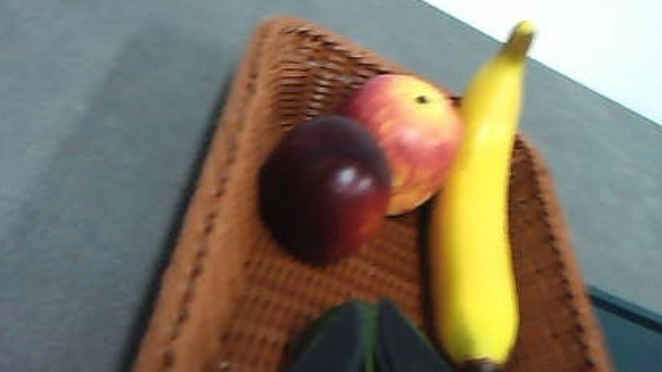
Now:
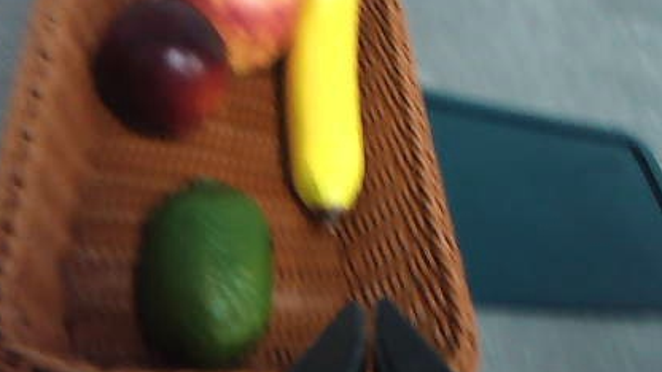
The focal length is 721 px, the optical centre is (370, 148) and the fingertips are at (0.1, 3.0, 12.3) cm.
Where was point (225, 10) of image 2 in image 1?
[390, 142]
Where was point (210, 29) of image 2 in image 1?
[379, 154]
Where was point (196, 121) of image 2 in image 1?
[353, 245]
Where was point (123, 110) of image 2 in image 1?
[278, 226]
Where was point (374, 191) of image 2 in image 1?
[527, 357]
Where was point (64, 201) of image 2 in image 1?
[222, 301]
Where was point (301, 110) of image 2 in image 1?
[452, 255]
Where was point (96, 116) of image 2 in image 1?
[252, 229]
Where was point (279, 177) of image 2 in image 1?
[419, 324]
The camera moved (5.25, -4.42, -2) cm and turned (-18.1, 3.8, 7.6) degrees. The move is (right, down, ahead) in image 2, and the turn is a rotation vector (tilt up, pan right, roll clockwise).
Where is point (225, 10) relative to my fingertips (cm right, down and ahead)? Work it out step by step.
In image 1: (390, 142)
Lens distortion: small
With the camera's turn undone = (390, 142) rotated by (18.1, -3.8, -7.6) degrees = (325, -93)
Parallax in y = -93 − 10 = -103 px
Pixels from centre = -93 − 148 = -241 px
Depth = (focal length × move down − pixels from centre × move ahead) / parallax = (721 × (-4.42) − (-241) × (-2)) / (-103) = (-3186.82 − 482) / (-103) = -3668.82 / (-103) = 35.6 cm
Right of the camera = (x − centre x) × depth / focal length = (225 − 370) × 35.6 / 721 = -7.2 cm
Down from the camera = (y − centre y) × depth / focal length = (10 − 148) × 35.6 / 721 = -6.8 cm
From the fingertips = (right, down, depth) − fingertips = (-7.2, -6.8, 35.6) − (0.1, 3.0, 12.3) = (-7.3, -9.8, 23.3) cm
Between the fingers? no
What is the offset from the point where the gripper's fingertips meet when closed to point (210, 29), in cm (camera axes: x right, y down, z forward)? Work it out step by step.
In image 1: (379, 154)
Lens distortion: small
With the camera's turn undone = (379, 154) rotated by (18.1, -3.8, -7.6) degrees = (315, -79)
Parallax in y = -79 − 29 = -108 px
Pixels from centre = -79 − 148 = -227 px
Depth = (focal length × move down − pixels from centre × move ahead) / parallax = (721 × (-4.42) − (-227) × (-2)) / (-108) = (-3186.82 − 454) / (-108) = -3640.82 / (-108) = 33.7 cm
Right of the camera = (x − centre x) × depth / focal length = (210 − 370) × 33.7 / 721 = -7.5 cm
Down from the camera = (y − centre y) × depth / focal length = (29 − 148) × 33.7 / 721 = -5.6 cm
From the fingertips = (right, down, depth) − fingertips = (-7.5, -5.6, 33.7) − (0.1, 3.0, 12.3) = (-7.6, -8.6, 21.4) cm
Between the fingers? no
